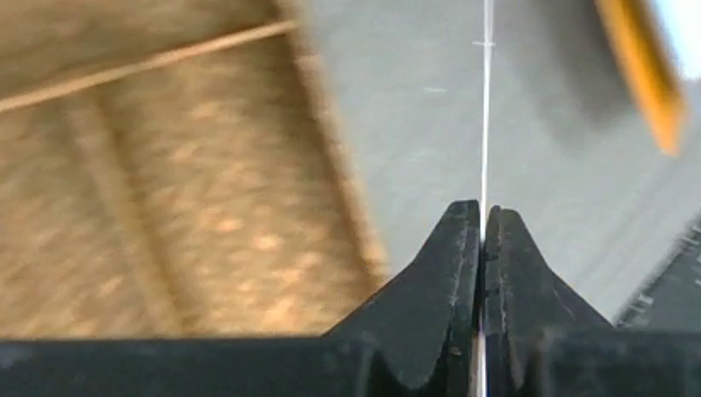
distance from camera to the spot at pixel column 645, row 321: 42.1 centimeters
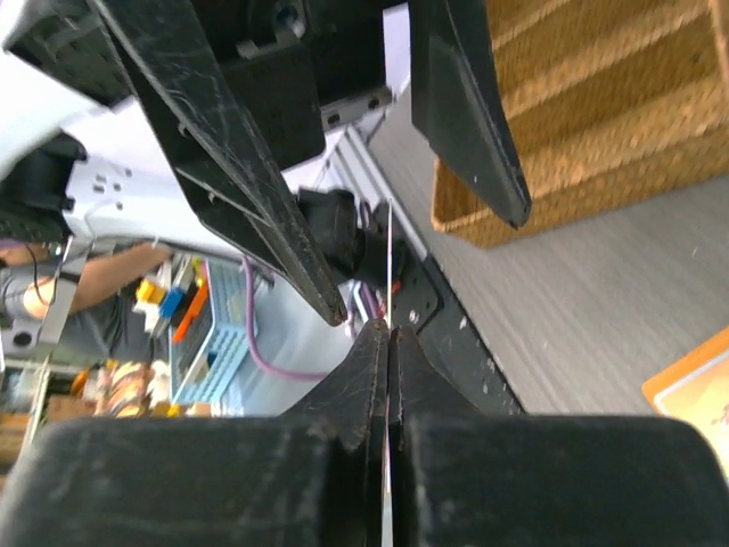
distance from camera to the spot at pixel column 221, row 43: 16.6 centimeters
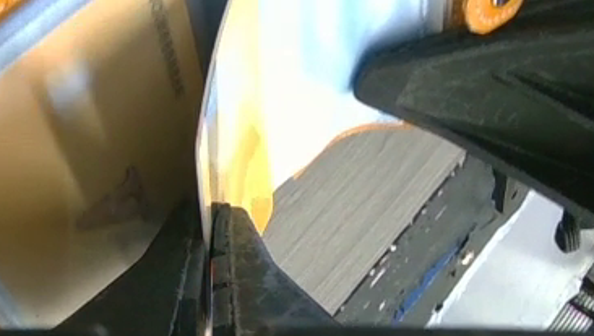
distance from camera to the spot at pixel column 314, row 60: 17.0 centimeters
